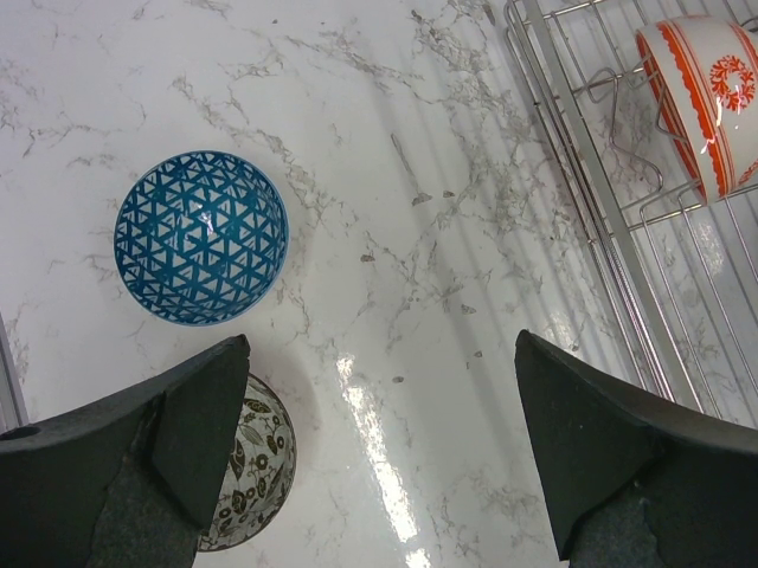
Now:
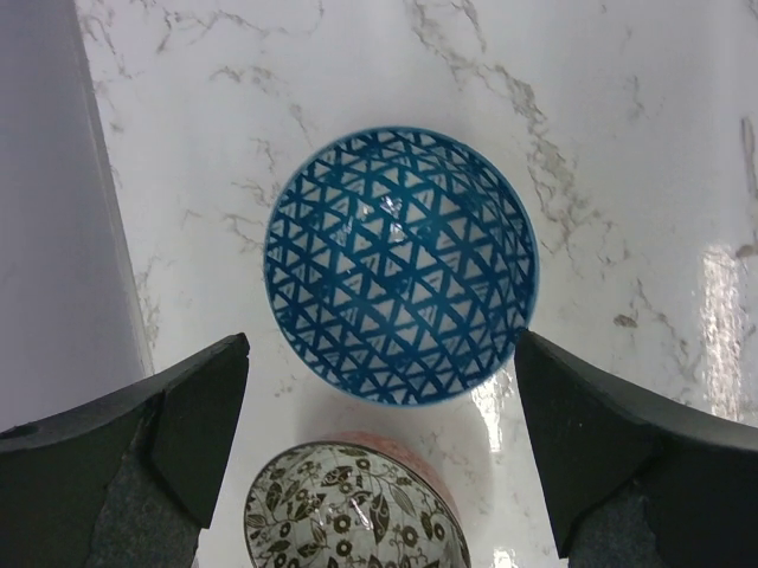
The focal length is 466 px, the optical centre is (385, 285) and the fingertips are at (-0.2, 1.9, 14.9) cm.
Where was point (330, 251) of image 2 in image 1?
[165, 251]
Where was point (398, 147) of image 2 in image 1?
[195, 166]
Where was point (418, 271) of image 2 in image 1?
[231, 257]
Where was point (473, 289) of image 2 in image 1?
[266, 255]
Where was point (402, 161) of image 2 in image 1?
[202, 181]
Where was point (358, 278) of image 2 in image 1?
[189, 269]
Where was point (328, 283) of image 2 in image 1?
[167, 273]
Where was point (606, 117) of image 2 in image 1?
[324, 146]
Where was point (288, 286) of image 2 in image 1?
[134, 268]
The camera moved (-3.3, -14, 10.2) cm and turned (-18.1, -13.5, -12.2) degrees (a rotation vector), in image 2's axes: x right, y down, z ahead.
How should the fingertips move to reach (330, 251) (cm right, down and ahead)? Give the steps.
Same point in image 1: (165, 251)
Lens distortion: small
Corrected for the turn = (165, 251) rotated by (18.1, 13.5, 12.2) degrees = (303, 67)
Disparity in y = 67 - 251 = -184 px
Pixels from centre = 67 - 285 = -218 px
Depth = (focal length * move down - pixels from centre * move ahead) / disparity = (466 * (-14) - (-218) * 10.2) / (-184) = (-6524 - (-2223.6)) / (-184) = -4300.4 / (-184) = 23.4 cm
Right of the camera = (x - centre x) * depth / focal length = (330 - 385) * 23.4 / 466 = -2.8 cm
Down from the camera = (y - centre y) * depth / focal length = (251 - 285) * 23.4 / 466 = -1.7 cm
From the fingertips = (right, down, depth) - fingertips = (-2.8, -1.7, 23.4) - (-0.2, 1.9, 14.9) = (-2.6, -3.6, 8.5) cm
Is that point where the fingertips would close? no
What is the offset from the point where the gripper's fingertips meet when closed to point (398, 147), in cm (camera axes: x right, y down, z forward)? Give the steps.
Same point in image 1: (195, 166)
Lens distortion: small
Corrected for the turn = (195, 166) rotated by (18.1, 13.5, 12.2) degrees = (343, -28)
Disparity in y = -28 - 147 = -175 px
Pixels from centre = -28 - 285 = -313 px
Depth = (focal length * move down - pixels from centre * move ahead) / disparity = (466 * (-14) - (-313) * 10.2) / (-175) = (-6524 - (-3192.6)) / (-175) = -3331.4 / (-175) = 19.0 cm
Right of the camera = (x - centre x) * depth / focal length = (398 - 385) * 19.0 / 466 = 0.5 cm
Down from the camera = (y - centre y) * depth / focal length = (147 - 285) * 19.0 / 466 = -5.6 cm
From the fingertips = (right, down, depth) - fingertips = (0.5, -5.6, 19.0) - (-0.2, 1.9, 14.9) = (0.7, -7.5, 4.1) cm
Is that point where the fingertips would close? no
